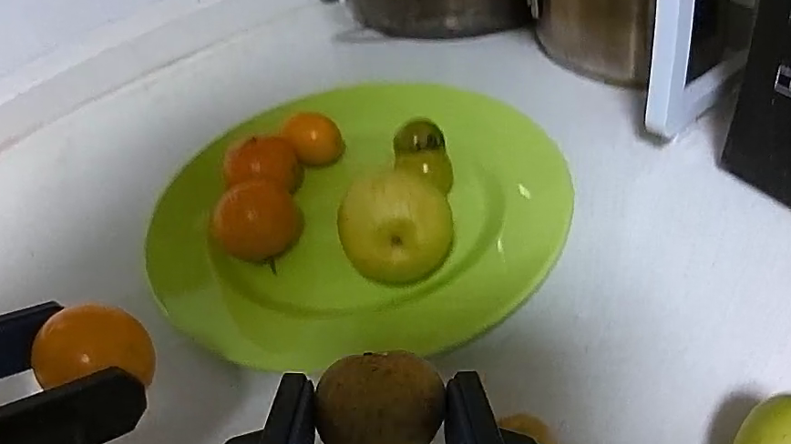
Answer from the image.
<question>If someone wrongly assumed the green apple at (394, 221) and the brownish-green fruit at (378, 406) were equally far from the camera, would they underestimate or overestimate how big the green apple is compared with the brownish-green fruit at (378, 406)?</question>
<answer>underestimate</answer>
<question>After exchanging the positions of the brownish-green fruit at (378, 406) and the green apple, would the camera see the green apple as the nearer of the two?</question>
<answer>yes</answer>
